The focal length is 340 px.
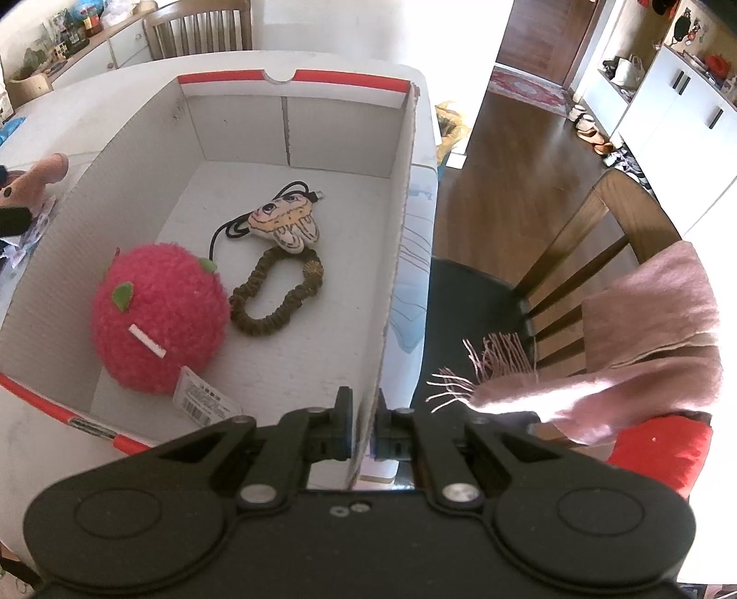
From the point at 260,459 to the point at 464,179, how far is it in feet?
5.16

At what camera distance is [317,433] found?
0.315 ft

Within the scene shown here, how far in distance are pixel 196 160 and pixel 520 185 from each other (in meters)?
1.54

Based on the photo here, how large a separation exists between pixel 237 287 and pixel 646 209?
0.52 m

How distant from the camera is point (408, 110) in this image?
0.731 feet

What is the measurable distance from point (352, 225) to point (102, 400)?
25.1 centimetres

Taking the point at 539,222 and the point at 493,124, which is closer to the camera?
the point at 539,222

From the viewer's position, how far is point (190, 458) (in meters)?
0.07

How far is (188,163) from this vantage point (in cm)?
28.9

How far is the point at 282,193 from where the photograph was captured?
300mm

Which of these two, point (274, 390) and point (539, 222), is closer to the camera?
point (274, 390)

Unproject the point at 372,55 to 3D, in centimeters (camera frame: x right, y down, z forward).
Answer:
(3.6, -95.6, 99.3)

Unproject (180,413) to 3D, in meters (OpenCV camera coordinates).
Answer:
(-0.122, 0.064, 0.202)

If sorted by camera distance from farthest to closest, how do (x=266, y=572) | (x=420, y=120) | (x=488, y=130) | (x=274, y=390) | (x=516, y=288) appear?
(x=488, y=130)
(x=516, y=288)
(x=420, y=120)
(x=274, y=390)
(x=266, y=572)

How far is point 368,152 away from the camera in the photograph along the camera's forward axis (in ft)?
0.96

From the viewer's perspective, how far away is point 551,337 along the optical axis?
644 mm

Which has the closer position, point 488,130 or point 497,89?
point 488,130

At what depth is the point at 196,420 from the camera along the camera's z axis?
0.19 m

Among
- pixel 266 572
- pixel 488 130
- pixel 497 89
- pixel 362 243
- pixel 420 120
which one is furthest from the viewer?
pixel 497 89

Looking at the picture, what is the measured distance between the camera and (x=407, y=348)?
9.90 inches

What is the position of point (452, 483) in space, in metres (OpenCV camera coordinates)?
(0.018, 0.033, 0.062)

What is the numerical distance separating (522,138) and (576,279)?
5.188 feet

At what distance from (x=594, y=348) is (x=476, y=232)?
946 millimetres
